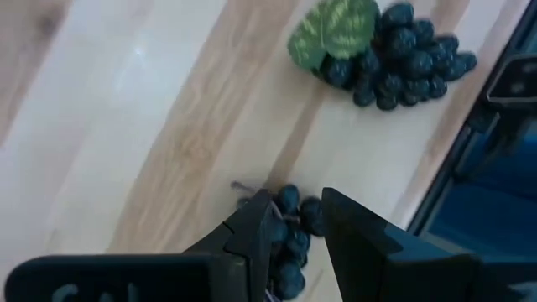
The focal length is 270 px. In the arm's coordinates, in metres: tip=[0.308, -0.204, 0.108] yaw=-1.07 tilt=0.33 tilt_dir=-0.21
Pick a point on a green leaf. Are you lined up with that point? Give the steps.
Green leaf: at (334, 32)
Where the gripper would land: (254, 163)
Gap right in the image ≈ 0.042 m
Gap up in the image ≈ 0.087 m
Image right, in the arm's axes = (cos(yaw), sin(yaw)) = (cos(-1.07), sin(-1.07)) = (0.480, -0.877)
Image up, in the arm's axes = (-sin(yaw), cos(yaw)) = (0.877, 0.480)
Move = gap right * image right + gap up * image up = 0.042 * (0.480, -0.877) + 0.087 * (0.877, 0.480) = (0.096, 0.005) m
New position = tip + move = (0.308, -0.204) + (0.096, 0.005) = (0.404, -0.199) m
Distance to move = sqrt(0.096^2 + 0.005^2) = 0.096 m
Lined up (within 0.02 m)? 0.096 >= 0.02, so no
